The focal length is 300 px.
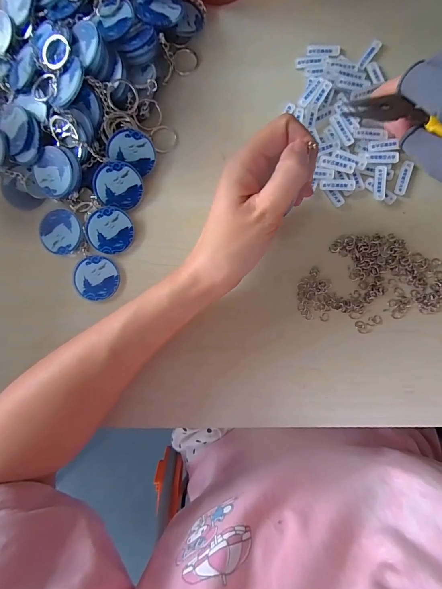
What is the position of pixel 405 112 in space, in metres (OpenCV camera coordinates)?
(0.137, -0.135, 0.225)

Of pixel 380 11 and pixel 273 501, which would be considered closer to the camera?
pixel 273 501

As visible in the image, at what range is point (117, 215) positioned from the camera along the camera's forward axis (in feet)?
0.863

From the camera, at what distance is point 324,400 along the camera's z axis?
0.260 m

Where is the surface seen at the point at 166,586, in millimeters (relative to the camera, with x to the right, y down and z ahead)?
(-36, 193, 201)

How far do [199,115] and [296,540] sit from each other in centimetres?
34.2

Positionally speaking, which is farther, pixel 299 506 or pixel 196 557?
pixel 299 506

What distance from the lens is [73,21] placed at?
24.8 cm

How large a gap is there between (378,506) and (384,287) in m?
0.166

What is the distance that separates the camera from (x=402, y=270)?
257 mm

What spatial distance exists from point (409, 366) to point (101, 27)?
38.1 cm

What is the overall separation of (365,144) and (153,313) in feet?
0.748

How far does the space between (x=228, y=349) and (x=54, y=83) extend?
10.23 inches

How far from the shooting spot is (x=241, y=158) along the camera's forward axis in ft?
0.609

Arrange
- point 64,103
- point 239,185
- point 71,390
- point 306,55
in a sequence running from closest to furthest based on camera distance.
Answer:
point 239,185 < point 71,390 < point 64,103 < point 306,55

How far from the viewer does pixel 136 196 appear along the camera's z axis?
0.267 meters

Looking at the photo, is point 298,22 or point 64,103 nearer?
point 64,103

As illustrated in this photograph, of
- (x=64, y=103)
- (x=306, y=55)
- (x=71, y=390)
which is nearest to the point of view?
(x=71, y=390)

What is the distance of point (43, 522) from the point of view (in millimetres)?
201

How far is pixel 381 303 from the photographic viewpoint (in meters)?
0.258

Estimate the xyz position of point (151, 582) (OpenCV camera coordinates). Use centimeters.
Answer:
(-4.7, 19.4, 20.4)

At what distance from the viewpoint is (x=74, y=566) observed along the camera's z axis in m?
0.190

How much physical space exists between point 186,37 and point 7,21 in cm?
15.5
